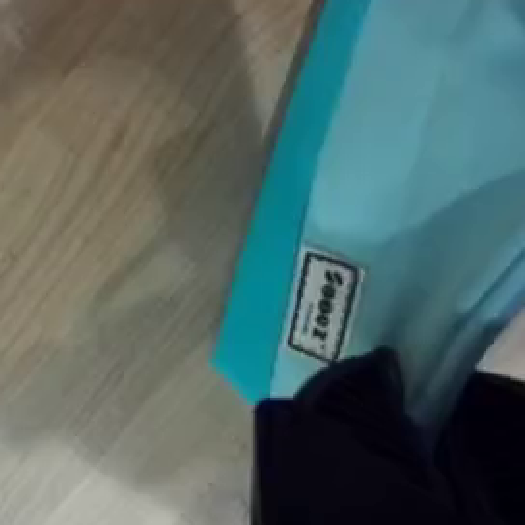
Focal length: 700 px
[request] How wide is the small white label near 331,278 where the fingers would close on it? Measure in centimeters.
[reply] Maybe 1.8 centimeters.
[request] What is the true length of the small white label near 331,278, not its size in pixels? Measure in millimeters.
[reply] It measures roughly 29 millimeters.
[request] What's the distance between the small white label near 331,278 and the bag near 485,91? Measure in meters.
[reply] They're about 0.065 meters apart.
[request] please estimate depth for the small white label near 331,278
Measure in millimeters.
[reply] The small white label near 331,278 sits about 204 millimeters away.
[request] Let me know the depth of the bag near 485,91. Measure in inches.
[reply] Close to 7.5 inches.
